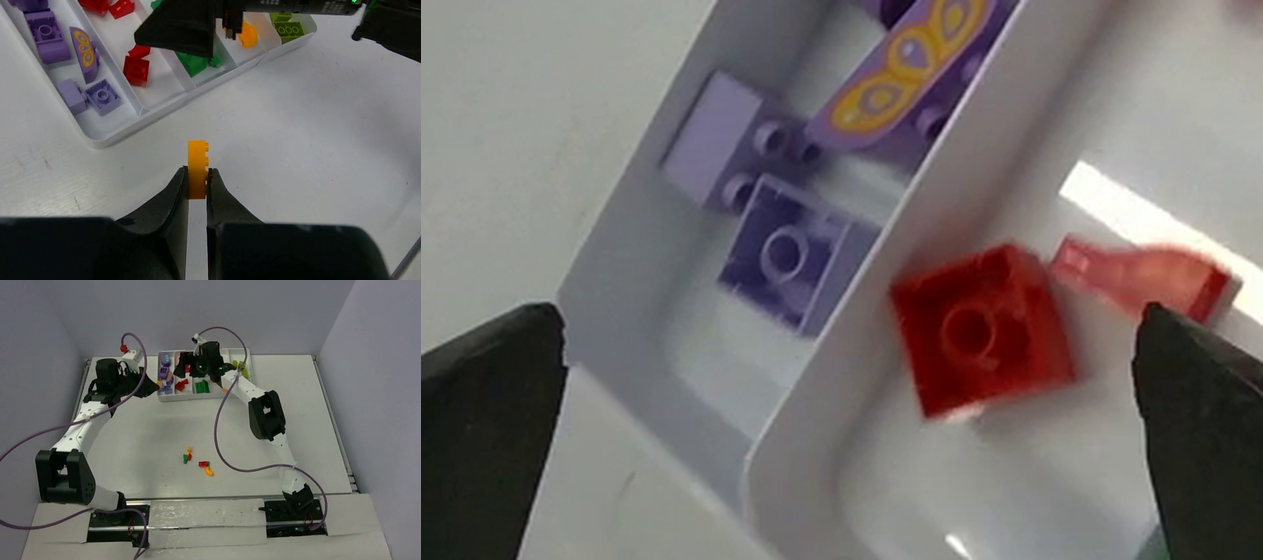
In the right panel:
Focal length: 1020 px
Width across the small red brick at (982, 333), please.
Options: 4 centimetres | 2 centimetres
4 centimetres
